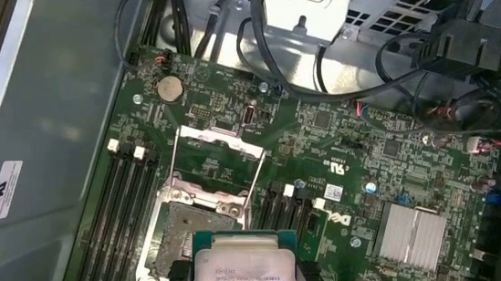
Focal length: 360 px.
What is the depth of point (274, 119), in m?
0.287
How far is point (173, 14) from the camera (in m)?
0.302
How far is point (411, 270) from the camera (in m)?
0.277
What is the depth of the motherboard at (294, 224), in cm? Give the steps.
Physical span ≈ 30.2 cm
Endpoints: (94, 175), (471, 269)
Apparent span = √((471 − 94)² + (269 − 175)²) = 389 px
Depth = focal length × physical span / apparent span = 360 × 30.2 / 389 = 27.9 cm
